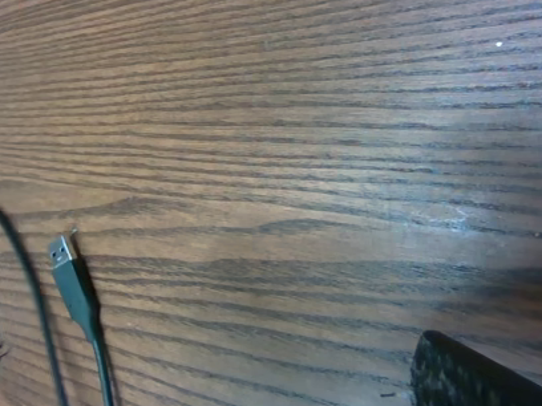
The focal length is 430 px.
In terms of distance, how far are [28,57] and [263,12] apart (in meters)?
0.14

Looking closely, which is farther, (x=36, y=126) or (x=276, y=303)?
(x=36, y=126)

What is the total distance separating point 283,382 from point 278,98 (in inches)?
3.77

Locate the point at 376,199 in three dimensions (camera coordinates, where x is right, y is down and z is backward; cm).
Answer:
(3.1, -0.1, -13.4)

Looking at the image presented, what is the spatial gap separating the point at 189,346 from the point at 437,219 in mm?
100

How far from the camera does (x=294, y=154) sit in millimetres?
144

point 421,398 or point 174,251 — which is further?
point 174,251

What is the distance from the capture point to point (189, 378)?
166mm

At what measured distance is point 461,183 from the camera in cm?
12.4

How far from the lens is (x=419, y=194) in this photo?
0.13 m

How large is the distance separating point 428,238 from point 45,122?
18.0cm

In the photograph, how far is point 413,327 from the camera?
5.12 inches

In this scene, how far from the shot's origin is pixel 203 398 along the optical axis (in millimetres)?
163

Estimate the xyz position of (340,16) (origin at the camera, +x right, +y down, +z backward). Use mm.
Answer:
(21, -58, -136)

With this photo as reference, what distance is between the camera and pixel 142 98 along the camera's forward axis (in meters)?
0.17

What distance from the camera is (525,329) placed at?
0.390 feet

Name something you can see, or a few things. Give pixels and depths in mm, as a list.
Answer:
- plug (67, 258): 188 mm

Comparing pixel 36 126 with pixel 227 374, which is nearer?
pixel 227 374
